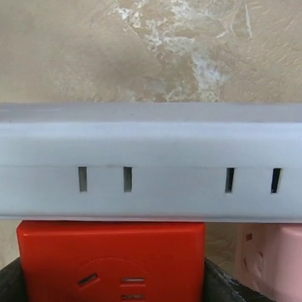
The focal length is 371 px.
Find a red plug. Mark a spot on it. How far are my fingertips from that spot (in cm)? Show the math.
Where the fingertips would meet: at (117, 267), depth ≈ 14.8 cm
Red plug: at (111, 290), depth ≈ 11.8 cm
Ahead = object depth - fingertip depth = 11.8 - 14.8 = -3.0 cm
Right of the fingertips ≈ -0.1 cm
Down from the fingertips ≈ 0.2 cm
Total distance = sqrt(ahead^2 + right^2 + down^2) = sqrt((-3.0)^2 + (-0.1)^2 + 0.2^2) = 3.0 cm
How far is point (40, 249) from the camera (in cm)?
11.5
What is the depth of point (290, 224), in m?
0.11
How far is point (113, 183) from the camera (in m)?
0.11
